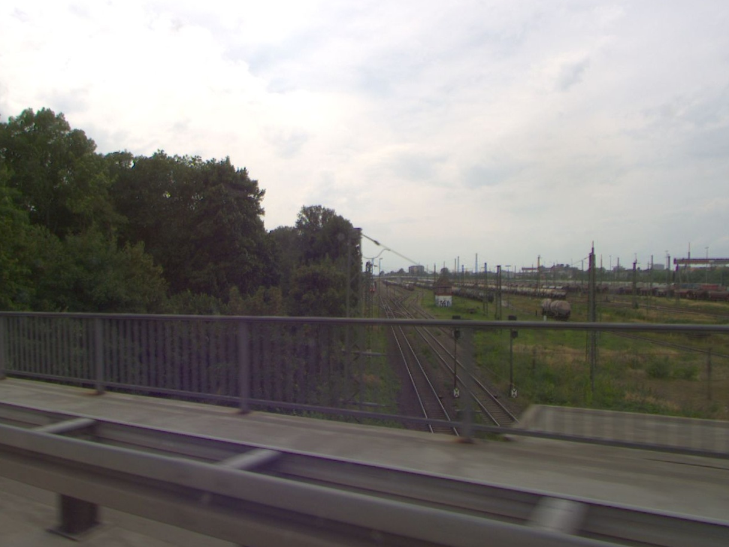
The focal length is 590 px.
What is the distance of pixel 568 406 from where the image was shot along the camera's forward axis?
45.4 m

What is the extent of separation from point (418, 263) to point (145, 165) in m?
47.5

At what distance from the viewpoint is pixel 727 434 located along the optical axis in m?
33.6

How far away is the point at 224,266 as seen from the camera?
176 feet

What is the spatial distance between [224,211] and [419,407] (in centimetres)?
2466

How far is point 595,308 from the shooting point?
59.8 m

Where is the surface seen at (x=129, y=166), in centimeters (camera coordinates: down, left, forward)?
(-1049, 2384, 5752)

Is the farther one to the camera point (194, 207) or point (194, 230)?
point (194, 207)

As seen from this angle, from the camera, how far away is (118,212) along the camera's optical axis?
57752 millimetres

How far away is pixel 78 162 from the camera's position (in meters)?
45.1

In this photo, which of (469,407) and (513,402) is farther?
(513,402)

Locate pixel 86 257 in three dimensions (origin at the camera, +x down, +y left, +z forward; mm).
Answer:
(-961, 17033, 34301)

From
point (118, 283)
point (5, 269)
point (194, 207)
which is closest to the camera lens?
point (5, 269)

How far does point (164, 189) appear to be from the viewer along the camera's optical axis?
60.4 meters

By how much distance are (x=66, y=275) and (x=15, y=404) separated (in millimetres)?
28598

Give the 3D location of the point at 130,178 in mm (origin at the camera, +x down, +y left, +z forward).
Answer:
(-9478, 24200, 58431)

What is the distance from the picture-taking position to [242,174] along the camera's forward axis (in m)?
57.9

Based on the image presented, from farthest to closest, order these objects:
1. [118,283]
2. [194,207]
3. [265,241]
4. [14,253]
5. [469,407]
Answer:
[194,207], [265,241], [469,407], [118,283], [14,253]

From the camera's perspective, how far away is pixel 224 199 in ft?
183

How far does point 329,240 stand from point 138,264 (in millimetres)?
34138

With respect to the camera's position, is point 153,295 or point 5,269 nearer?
point 5,269

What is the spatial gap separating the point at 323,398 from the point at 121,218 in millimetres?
28947

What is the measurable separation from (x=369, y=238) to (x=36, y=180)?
37920mm
